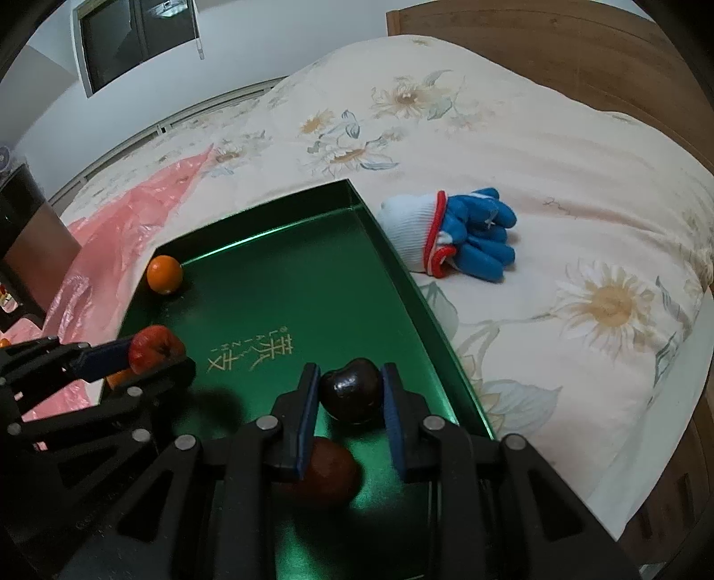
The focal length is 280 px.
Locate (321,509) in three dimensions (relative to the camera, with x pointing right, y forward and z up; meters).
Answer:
(-0.013, 0.098, -0.097)

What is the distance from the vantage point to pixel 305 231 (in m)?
0.250

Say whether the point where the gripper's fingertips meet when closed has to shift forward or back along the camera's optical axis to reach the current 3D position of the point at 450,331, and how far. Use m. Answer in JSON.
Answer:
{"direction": "forward", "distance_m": 0.027}

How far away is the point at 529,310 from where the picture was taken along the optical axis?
0.155 meters

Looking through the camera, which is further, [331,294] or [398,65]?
[398,65]

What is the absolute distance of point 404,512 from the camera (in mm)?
93

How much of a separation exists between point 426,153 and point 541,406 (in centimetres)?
32.0

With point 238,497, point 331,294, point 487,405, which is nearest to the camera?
point 238,497

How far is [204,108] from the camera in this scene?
4.517ft

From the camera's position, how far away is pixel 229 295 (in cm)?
20.8

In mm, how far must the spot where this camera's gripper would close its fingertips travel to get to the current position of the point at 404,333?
45

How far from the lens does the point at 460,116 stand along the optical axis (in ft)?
1.108

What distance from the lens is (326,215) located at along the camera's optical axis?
264mm

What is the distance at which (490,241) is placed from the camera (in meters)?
0.179

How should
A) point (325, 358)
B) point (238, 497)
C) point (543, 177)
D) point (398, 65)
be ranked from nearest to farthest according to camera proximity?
point (238, 497)
point (325, 358)
point (543, 177)
point (398, 65)

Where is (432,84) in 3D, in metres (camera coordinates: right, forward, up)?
(0.158, 0.390, 0.412)

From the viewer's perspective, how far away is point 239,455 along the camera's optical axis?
6.0 centimetres

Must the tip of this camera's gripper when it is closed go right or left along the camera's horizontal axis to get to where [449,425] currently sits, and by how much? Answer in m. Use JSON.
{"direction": "right", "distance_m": 0.029}

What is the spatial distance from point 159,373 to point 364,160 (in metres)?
0.331

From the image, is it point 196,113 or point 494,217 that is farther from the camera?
point 196,113

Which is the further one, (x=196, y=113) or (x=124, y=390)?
(x=196, y=113)

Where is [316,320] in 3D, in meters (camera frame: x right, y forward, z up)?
(-0.022, 0.176, -0.014)

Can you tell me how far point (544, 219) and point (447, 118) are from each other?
26.4cm

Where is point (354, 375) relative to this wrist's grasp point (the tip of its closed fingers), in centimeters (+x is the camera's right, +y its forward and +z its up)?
(0.1, -2.3, 0.6)

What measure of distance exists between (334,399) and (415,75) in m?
0.610

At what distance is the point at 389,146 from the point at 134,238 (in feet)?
1.269

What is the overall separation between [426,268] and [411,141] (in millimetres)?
262
